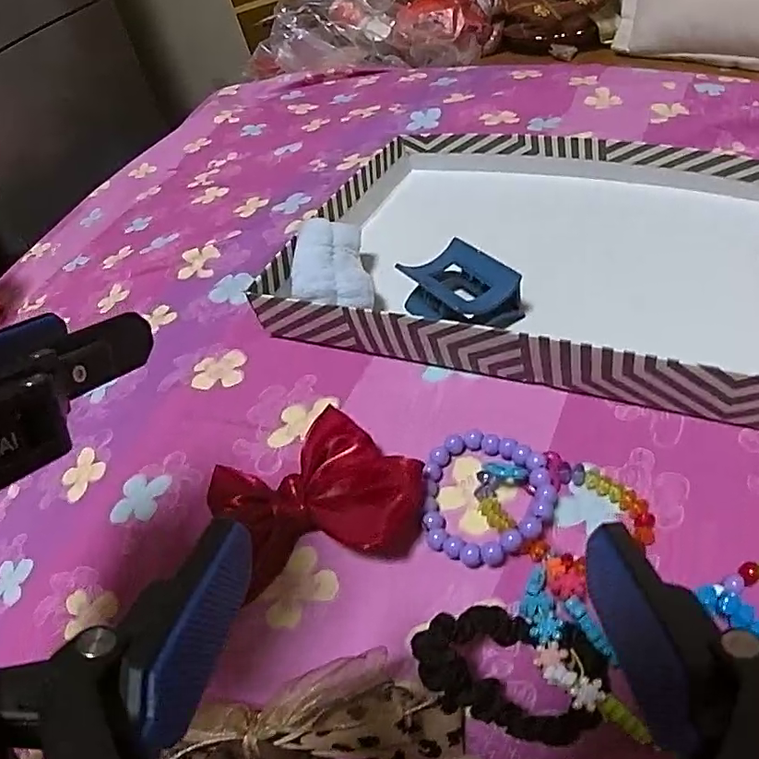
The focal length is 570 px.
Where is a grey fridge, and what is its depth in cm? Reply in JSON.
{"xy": [5, 16], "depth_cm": 83.4}
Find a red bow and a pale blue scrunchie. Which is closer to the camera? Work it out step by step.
Red bow: pixel (337, 497), depth: about 24.7 cm
Pale blue scrunchie: pixel (333, 274), depth: about 33.6 cm
Depths: 24.7 < 33.6
Closer to the camera: red bow
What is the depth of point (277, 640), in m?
0.223
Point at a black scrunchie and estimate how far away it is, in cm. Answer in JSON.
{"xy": [504, 672], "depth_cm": 19.4}
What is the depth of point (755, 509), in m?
0.211
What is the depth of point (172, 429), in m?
0.332
